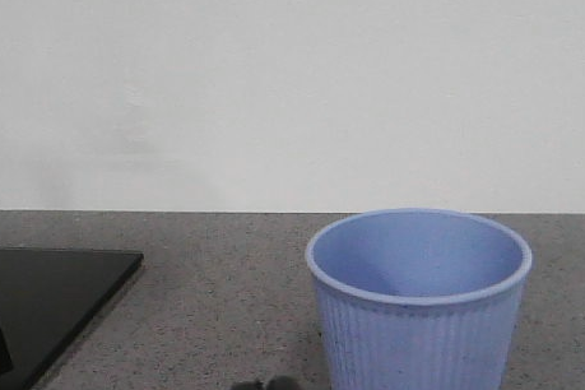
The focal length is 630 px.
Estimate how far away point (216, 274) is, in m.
0.470
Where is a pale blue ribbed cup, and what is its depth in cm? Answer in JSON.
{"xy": [417, 286], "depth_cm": 28.2}
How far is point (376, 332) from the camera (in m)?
0.215
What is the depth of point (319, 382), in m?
0.343
